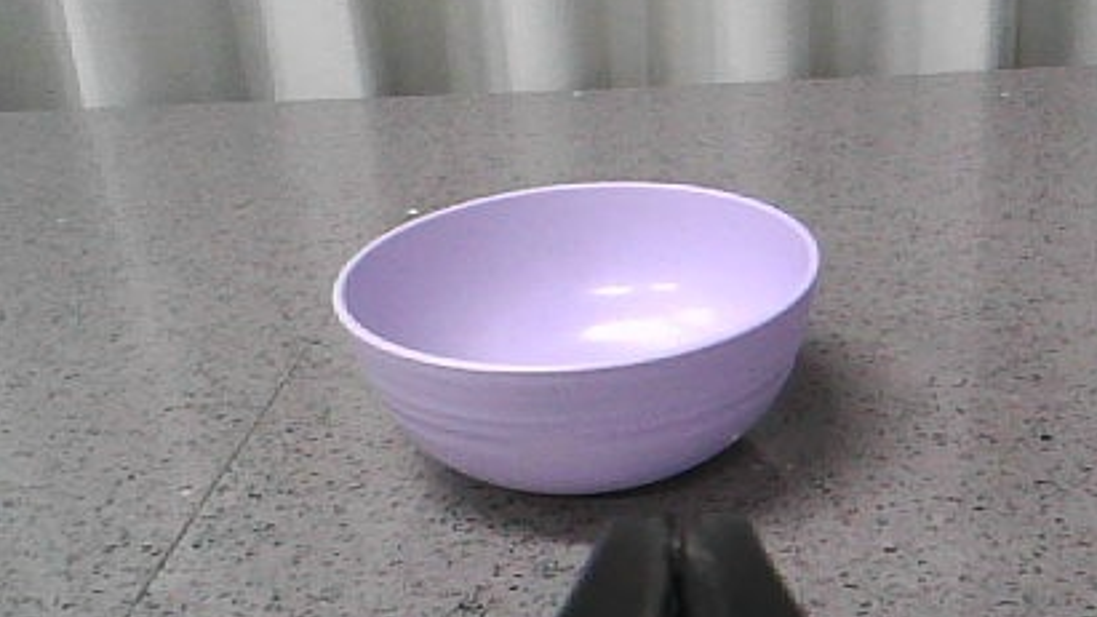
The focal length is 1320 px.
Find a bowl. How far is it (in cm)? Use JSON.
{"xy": [569, 337], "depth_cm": 41.5}
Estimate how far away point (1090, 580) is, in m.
0.315
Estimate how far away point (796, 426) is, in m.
0.388
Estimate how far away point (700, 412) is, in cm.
32.2
